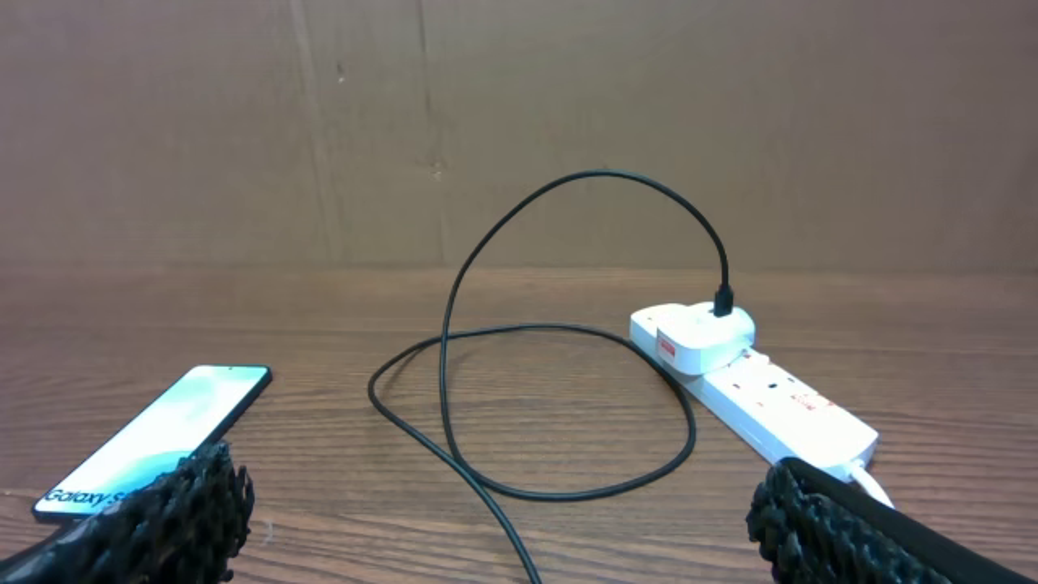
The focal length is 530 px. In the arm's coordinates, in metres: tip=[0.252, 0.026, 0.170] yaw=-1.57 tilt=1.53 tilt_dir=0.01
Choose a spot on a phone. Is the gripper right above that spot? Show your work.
Phone: at (188, 416)
Where the gripper would land: below the picture
Gap right in the picture: about -0.256 m
Gap up in the picture: about 0.237 m
Picture right, in the arm's axes = (cos(yaw), sin(yaw)) = (cos(-1.57), sin(-1.57)) = (0.001, -1.000)
Picture up, in the arm's axes = (-sin(yaw), cos(yaw)) = (1.000, 0.001)
Move = gap right * picture right + gap up * picture up = -0.256 * (0.001, -1.000) + 0.237 * (1.000, 0.001) = (0.237, 0.256) m
New position = tip + move = (0.252, 0.026) + (0.237, 0.256) = (0.489, 0.282) m
Distance to move = sqrt(0.237^2 + 0.256^2) = 0.349 m
Lined up (within 0.02 m)? 0.349 >= 0.02, so no
